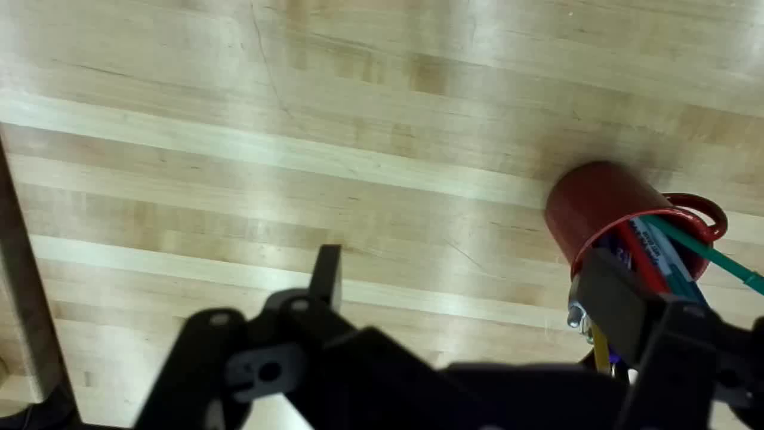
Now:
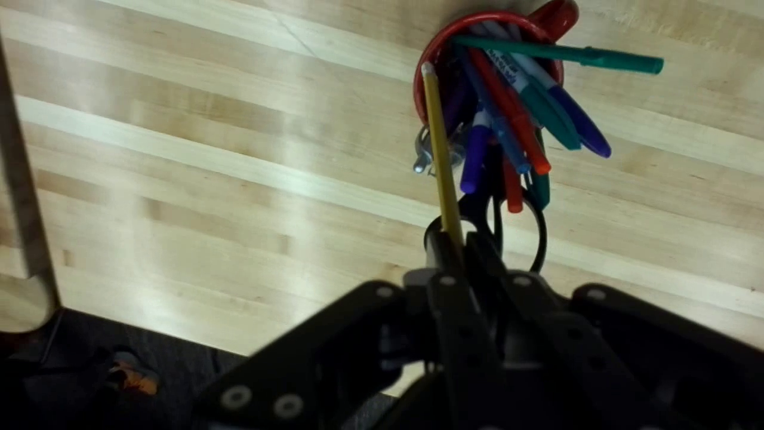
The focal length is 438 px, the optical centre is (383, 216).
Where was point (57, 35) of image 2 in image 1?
[79, 176]
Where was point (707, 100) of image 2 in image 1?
[737, 193]
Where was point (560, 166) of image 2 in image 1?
hidden
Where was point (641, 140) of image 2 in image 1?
hidden
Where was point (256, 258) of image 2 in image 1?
hidden
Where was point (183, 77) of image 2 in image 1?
[221, 206]
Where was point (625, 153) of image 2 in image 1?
hidden
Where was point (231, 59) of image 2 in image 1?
[273, 187]
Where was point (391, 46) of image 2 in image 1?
[440, 166]
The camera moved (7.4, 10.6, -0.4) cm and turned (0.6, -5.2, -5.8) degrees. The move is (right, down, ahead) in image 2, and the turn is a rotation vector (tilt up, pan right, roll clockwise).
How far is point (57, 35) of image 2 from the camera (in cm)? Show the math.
In image 1: (79, 176)
Lens distortion: small
With the camera's turn undone = (79, 176) rotated by (-0.6, 5.2, 5.8) degrees = (140, 156)
Disparity in y = 156 - 35 = 121 px
Pixels from centre = 156 - 216 = -60 px
Depth = (focal length · move down - pixels from centre · move ahead) / disparity = (438 · 10.6 - (-60) · (-0.4)) / 121 = (4642.8 - 24) / 121 = 4618.8 / 121 = 38.2 cm
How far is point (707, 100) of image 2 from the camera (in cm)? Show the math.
In image 1: (737, 193)
Lens distortion: small
With the camera's turn undone = (737, 193) rotated by (-0.6, 5.2, 5.8) degrees = (808, 237)
Disparity in y = 237 - 100 = 137 px
Pixels from centre = 237 - 216 = 21 px
Depth = (focal length · move down - pixels from centre · move ahead) / disparity = (438 · 10.6 - 21 · (-0.4)) / 137 = (4642.8 - (-8.4)) / 137 = 4651.2 / 137 = 34.0 cm
